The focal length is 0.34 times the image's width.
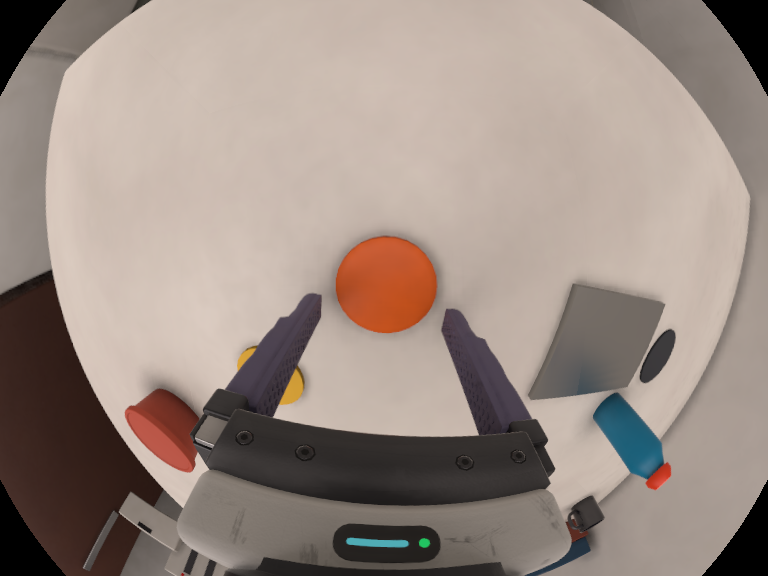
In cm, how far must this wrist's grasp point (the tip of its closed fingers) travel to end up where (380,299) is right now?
1.2

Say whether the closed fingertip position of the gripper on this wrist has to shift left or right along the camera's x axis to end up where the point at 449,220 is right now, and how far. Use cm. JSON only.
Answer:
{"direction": "right", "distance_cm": 4.4}

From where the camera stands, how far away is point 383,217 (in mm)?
165

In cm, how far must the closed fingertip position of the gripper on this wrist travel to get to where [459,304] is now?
5.9

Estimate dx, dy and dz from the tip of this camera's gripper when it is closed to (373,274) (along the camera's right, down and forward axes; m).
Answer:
(-0.006, -0.025, 0.002)

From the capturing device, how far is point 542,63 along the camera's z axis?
0.118 metres

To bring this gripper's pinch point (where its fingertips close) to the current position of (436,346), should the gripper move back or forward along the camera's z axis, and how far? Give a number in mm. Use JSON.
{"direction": "forward", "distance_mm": 30}

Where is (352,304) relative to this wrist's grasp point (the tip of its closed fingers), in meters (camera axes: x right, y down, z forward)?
(-0.021, -0.005, 0.009)

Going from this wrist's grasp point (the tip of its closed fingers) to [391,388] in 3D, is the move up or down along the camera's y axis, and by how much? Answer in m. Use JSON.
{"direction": "down", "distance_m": 0.070}

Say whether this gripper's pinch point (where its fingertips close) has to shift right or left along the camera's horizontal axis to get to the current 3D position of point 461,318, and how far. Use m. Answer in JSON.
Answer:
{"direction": "right", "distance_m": 0.048}

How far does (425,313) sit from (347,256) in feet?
0.220

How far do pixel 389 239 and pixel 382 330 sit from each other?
0.214ft

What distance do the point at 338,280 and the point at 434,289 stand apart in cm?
6.5

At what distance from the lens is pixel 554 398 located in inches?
8.76

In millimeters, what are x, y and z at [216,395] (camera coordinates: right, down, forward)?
(-53, 34, 65)

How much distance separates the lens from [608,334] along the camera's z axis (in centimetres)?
18.7

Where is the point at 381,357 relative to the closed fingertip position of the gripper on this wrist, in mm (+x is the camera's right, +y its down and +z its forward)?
(-1, 39, 33)

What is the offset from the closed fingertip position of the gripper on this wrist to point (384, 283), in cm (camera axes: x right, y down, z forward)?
(0.1, -1.9, 0.4)

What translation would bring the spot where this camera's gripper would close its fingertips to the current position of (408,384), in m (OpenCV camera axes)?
(0.022, 0.066, 0.043)

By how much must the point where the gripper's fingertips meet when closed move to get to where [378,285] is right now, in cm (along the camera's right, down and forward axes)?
(-0.3, -1.8, 0.5)
